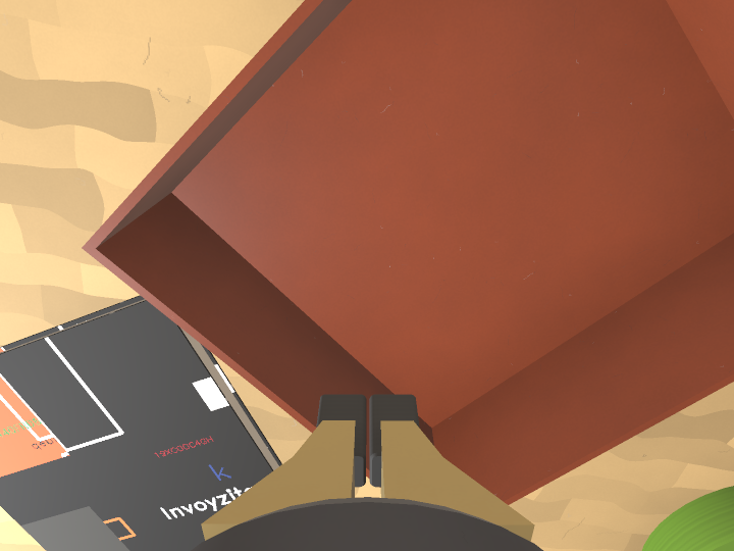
The distance of the spot at pixel (171, 301) from the bin at (461, 221) is about 10.4 centimetres.
The 3D distance between the spot at pixel (275, 260) and the book at (121, 434) comes to 11.3 centimetres.
The picture puts the bin at (461, 221) at a depth of 18.0 centimetres.
The Euclidean distance from the spot at pixel (377, 82) to the spot at pixel (63, 390) measures 18.3 centimetres.
Between the spot at pixel (66, 37) and the book at (121, 434), the one more in the foreground is the spot at pixel (66, 37).
